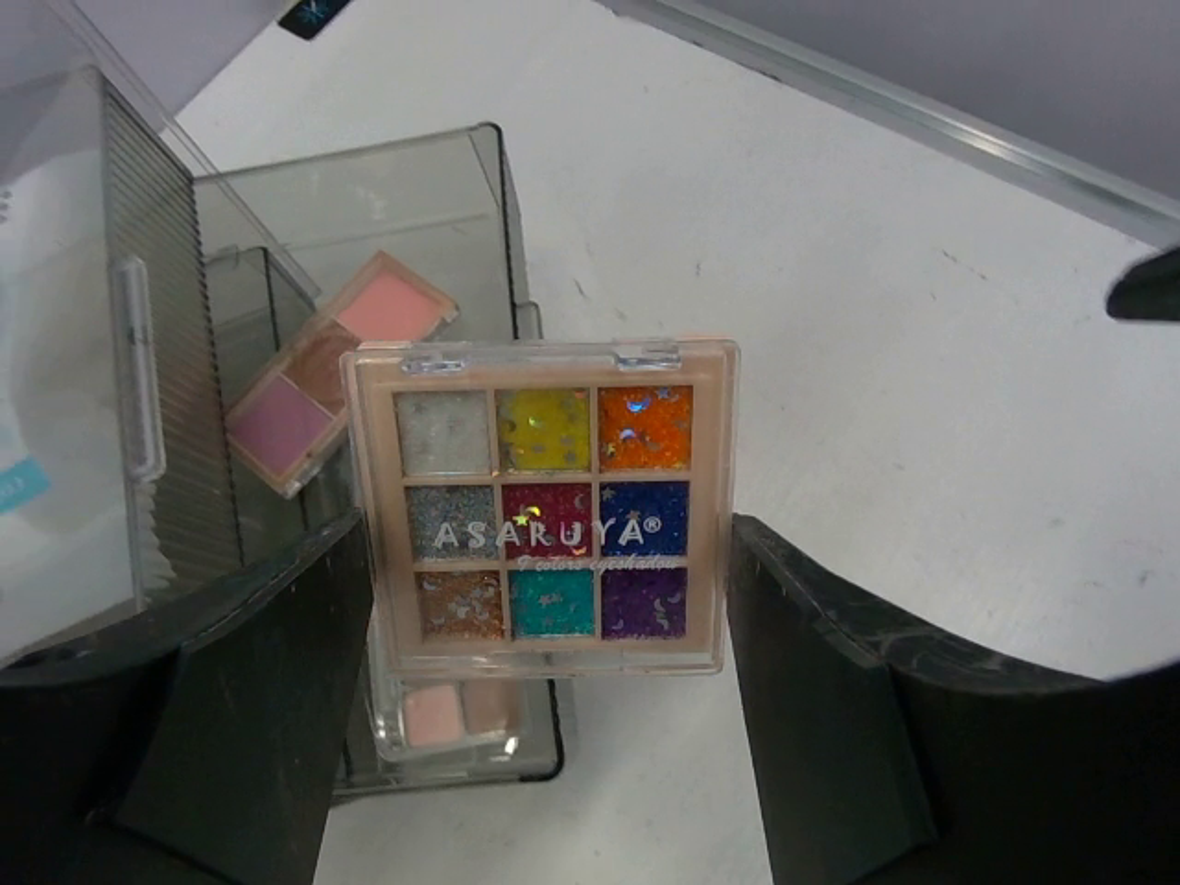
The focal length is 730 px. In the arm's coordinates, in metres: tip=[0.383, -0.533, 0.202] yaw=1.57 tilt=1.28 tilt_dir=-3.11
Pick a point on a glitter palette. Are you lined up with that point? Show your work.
Glitter palette: pixel (546, 483)
Where the gripper would land if lowered vertically: (550, 530)
Gap right in the image ≈ 0.001 m
Gap up in the image ≈ 0.006 m
Image right, in the arm's axes = (cos(yaw), sin(yaw)) = (cos(1.57), sin(1.57)) = (0.001, 1.000)
Image up, in the arm's axes = (-sin(yaw), cos(yaw)) = (-1.000, 0.001)
Move = gap right * image right + gap up * image up = 0.001 * (0.001, 1.000) + 0.006 * (-1.000, 0.001) = (-0.006, 0.001) m
Target = tip + move = (0.383, -0.533) + (-0.006, 0.001) = (0.377, -0.532) m
Length of the move = sqrt((-0.006)^2 + 0.001^2) = 0.006 m
Lined up (within 0.02 m)? 0.006 < 0.02, so yes
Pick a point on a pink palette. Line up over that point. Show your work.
Pink palette: pixel (288, 423)
Where the gripper would land if lowered vertically: (550, 530)
Gap right in the image ≈ -0.125 m
Gap up in the image ≈ 0.079 m
Image right, in the arm's axes = (cos(yaw), sin(yaw)) = (cos(1.57), sin(1.57)) = (0.001, 1.000)
Image up, in the arm's axes = (-sin(yaw), cos(yaw)) = (-1.000, 0.001)
Move = gap right * image right + gap up * image up = -0.125 * (0.001, 1.000) + 0.079 * (-1.000, 0.001) = (-0.079, -0.125) m
Target = tip + move = (0.383, -0.533) + (-0.079, -0.125) = (0.304, -0.658) m
Length of the move = sqrt((-0.079)^2 + (-0.125)^2) = 0.148 m
Lined up already (within 0.02 m)? 0.148 >= 0.02, so no
